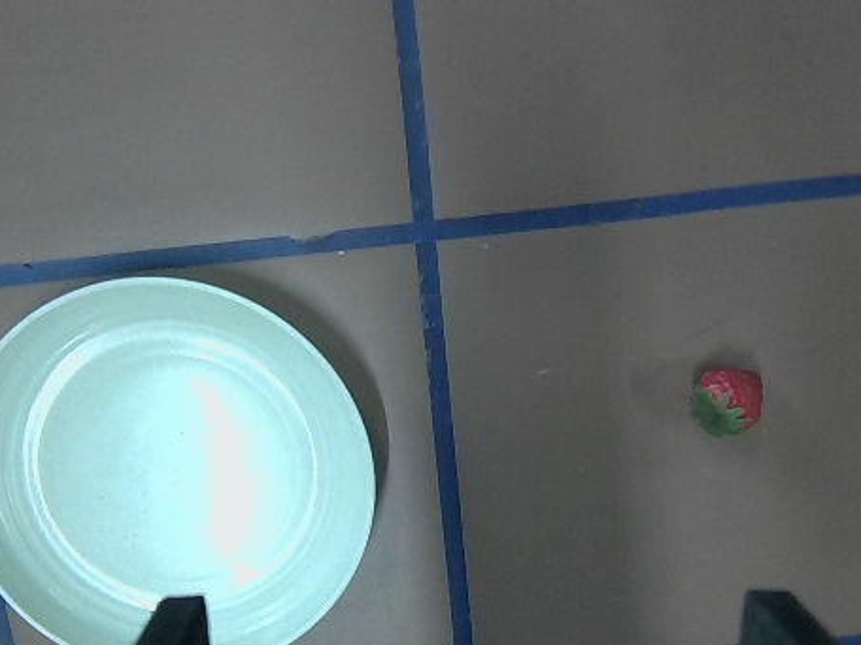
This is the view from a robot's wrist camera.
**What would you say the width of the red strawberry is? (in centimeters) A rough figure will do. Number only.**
3

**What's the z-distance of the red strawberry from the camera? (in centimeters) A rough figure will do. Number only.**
41

